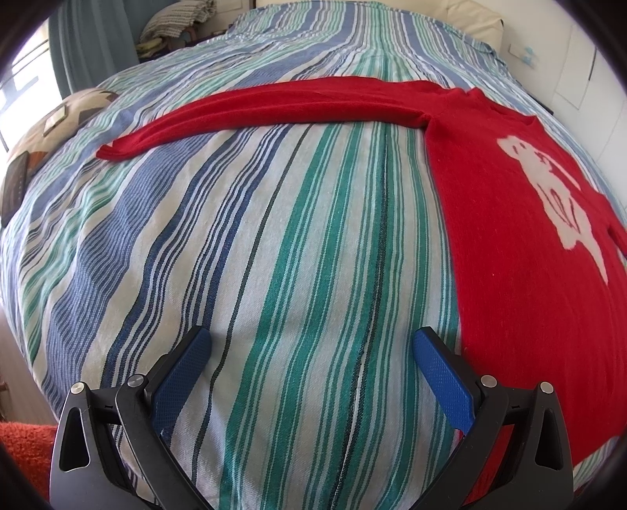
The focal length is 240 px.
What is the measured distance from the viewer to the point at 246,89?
20.5 centimetres

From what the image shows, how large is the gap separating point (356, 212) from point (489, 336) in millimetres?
93

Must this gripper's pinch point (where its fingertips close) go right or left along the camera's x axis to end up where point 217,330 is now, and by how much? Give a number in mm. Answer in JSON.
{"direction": "left", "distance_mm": 38}

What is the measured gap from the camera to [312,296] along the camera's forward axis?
0.329ft

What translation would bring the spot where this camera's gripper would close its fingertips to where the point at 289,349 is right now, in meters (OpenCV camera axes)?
(-0.008, 0.000, -0.041)

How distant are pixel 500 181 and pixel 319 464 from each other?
21.1cm

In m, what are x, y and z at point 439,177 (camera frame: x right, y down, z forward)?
(0.090, -0.057, 0.144)

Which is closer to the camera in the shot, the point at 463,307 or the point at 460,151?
the point at 463,307

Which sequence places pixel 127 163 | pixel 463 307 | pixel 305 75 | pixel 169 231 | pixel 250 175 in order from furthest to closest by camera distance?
pixel 305 75 > pixel 127 163 > pixel 250 175 > pixel 169 231 > pixel 463 307

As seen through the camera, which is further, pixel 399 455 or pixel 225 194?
pixel 225 194

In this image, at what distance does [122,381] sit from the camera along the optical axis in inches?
2.95

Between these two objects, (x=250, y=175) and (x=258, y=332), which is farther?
(x=250, y=175)

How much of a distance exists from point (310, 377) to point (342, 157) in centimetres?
13.1

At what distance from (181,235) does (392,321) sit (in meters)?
0.112

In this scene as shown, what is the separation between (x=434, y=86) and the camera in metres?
0.232

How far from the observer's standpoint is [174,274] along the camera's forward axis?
10.4 cm

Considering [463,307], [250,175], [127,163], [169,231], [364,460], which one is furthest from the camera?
[127,163]

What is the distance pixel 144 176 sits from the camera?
5.65 inches

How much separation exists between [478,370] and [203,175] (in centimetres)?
18.6

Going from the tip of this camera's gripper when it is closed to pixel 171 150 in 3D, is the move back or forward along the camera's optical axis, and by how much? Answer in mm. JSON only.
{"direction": "forward", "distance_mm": 28}

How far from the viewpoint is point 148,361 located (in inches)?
3.25

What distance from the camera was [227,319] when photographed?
9.5 centimetres

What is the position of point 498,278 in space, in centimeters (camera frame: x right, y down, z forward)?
(9.7, 1.0, 9.7)

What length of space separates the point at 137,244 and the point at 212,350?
79 millimetres

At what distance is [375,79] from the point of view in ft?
0.764

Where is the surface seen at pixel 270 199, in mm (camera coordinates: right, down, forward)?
(-22, -33, 128)

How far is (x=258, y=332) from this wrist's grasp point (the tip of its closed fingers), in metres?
0.044
